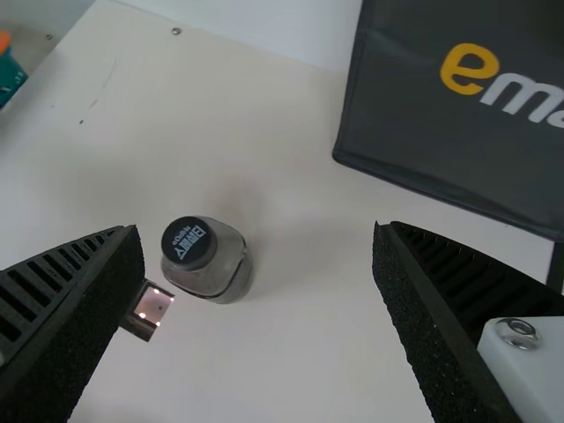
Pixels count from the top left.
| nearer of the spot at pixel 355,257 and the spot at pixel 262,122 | the spot at pixel 355,257 |
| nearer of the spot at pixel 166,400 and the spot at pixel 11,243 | the spot at pixel 166,400 |
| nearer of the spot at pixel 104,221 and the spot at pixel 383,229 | the spot at pixel 383,229 |
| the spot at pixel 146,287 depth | 41.0 cm |
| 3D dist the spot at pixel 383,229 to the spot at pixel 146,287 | 36.8 cm |
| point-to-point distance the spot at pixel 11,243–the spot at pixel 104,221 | 12.1 cm |
